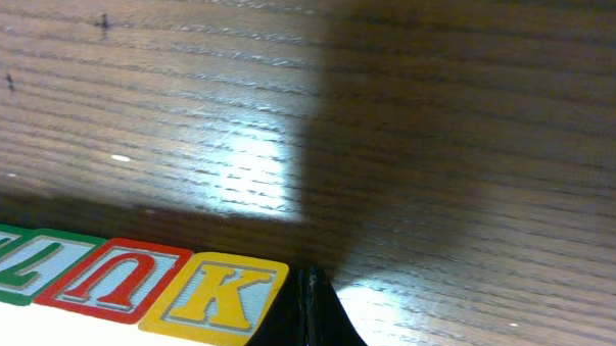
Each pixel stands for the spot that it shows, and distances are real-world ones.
The distance separating pixel (140, 112) and pixel (548, 135) is roughly 9.7cm.
The picture puts pixel (140, 112) at a depth of 8.7cm.
From the viewpoint of this photo, pixel (411, 157) is 7.8cm away.
In the real scene, pixel (601, 161) and pixel (411, 157) are separated by 3.8cm, point to point.
In this image, the depth of pixel (371, 36) is roughly 7.0cm.
